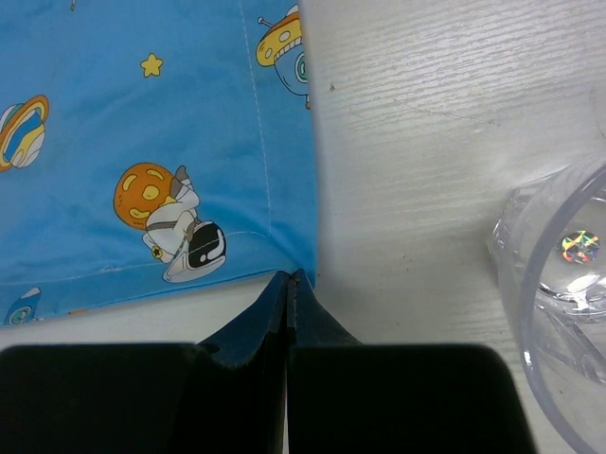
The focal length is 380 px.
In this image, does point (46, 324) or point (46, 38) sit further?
point (46, 324)

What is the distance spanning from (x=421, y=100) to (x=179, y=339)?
6.96 inches

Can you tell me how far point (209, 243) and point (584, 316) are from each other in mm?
171

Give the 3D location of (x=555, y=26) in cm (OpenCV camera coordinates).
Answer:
(9.8, -7.9, 14.4)

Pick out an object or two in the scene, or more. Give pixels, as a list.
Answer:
- clear glass (562,312)

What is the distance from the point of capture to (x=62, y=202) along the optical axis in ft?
0.693

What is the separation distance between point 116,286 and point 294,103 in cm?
13.9

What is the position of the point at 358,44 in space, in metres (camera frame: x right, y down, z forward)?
(0.024, -0.082, 0.164)

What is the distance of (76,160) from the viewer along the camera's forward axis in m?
0.206

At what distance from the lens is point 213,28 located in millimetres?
177

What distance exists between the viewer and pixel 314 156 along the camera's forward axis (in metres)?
0.175

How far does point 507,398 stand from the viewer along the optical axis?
3.1cm

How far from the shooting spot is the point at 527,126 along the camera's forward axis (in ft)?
0.496

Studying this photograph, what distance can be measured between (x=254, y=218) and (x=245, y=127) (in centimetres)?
4.4

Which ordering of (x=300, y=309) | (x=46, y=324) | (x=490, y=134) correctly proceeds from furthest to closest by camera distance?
1. (x=46, y=324)
2. (x=490, y=134)
3. (x=300, y=309)

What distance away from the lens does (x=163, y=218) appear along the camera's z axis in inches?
7.64

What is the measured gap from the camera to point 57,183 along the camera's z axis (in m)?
0.211

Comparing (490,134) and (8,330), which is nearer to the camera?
(490,134)
